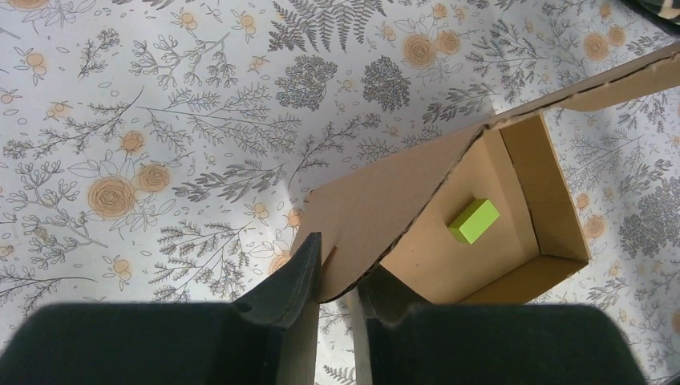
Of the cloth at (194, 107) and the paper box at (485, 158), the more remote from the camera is the paper box.
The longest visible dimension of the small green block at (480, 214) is 2.2 inches.
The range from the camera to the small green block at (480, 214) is 15.1 inches.
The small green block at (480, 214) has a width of 1.3 inches.
